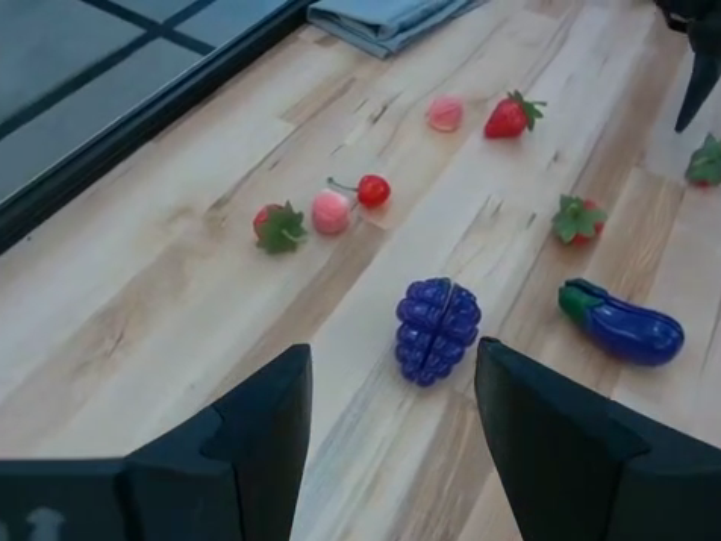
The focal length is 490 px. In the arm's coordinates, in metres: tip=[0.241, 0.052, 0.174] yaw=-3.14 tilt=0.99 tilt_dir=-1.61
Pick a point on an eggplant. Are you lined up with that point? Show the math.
Eggplant: pixel (621, 322)
Going straight down, the gripper lands at: (346, 522)
Offset right in the picture ≈ 0.165 m
Offset up in the picture ≈ 0.106 m
Picture right, in the arm's axes = (cos(yaw), sin(yaw)) = (cos(-3.14), sin(-3.14)) = (-1.000, -0.002)
Picture up, in the arm's axes = (-sin(yaw), cos(yaw)) = (0.002, -1.000)
Move = offset right · picture right + offset up · picture up = 0.165 · (-1.000, -0.002) + 0.106 · (0.002, -1.000) = (-0.165, -0.106) m
Target = tip + move = (0.241, 0.052) + (-0.165, -0.106) = (0.076, -0.054) m
Length of the move = √((-0.165)² + (-0.106)²) = 0.196 m
Lined up (within 0.02 m)? 0.196 ≥ 0.02, so no
